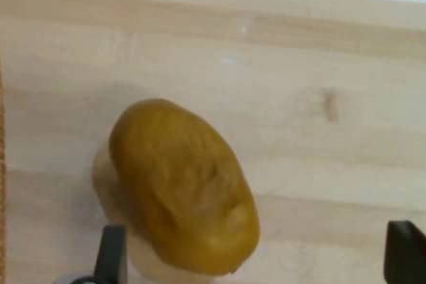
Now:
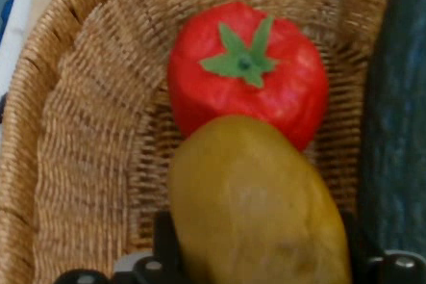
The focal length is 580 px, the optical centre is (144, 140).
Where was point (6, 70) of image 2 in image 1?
out of view
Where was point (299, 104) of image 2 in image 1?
out of view
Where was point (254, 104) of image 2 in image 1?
out of view
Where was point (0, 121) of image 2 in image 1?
out of view
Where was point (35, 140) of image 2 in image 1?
out of view
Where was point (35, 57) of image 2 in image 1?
out of view
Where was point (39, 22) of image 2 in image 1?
out of view
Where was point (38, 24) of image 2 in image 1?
out of view
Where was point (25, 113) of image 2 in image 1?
out of view
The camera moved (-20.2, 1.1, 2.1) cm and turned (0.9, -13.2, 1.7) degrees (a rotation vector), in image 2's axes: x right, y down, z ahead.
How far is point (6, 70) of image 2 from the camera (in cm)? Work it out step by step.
Same point in image 1: out of view, so can't triangulate
Estimated depth ~ 38.1 cm
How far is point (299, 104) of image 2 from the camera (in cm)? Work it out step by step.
Same point in image 1: out of view, so can't triangulate
Estimated depth ~ 25.6 cm
